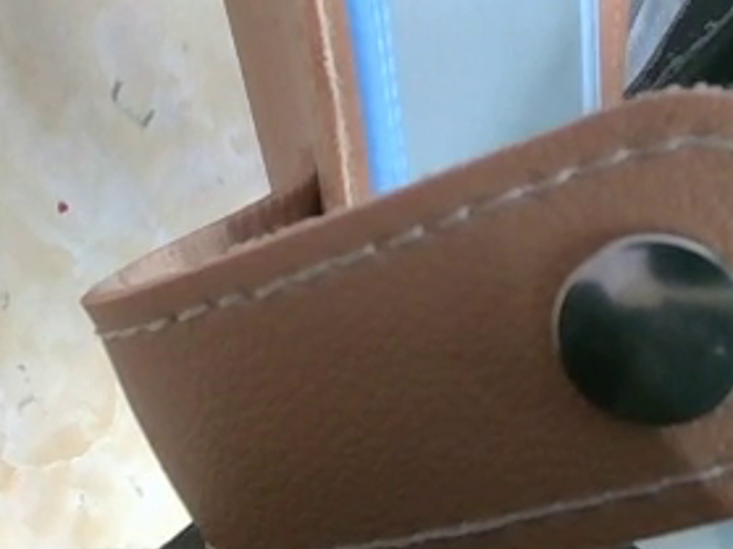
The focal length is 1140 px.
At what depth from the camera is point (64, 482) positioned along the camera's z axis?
0.898 ft

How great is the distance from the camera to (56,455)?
0.893 feet

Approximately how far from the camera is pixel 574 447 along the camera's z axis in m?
0.07

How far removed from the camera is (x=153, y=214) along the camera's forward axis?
0.31m

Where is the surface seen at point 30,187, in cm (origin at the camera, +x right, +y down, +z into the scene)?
(-8.0, -2.1, 27.4)

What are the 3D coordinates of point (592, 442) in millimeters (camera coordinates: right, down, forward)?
(13, 9, 64)

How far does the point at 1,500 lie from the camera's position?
0.26 metres

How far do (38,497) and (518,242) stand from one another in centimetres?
22.8

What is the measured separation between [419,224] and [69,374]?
0.751 feet

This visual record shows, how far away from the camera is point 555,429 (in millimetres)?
65

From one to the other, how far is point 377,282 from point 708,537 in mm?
618

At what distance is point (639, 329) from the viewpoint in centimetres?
6.1

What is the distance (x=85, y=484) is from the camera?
27.9cm

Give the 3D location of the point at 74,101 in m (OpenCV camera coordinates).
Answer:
(-0.074, -0.044, 0.289)

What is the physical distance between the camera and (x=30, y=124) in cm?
27.6
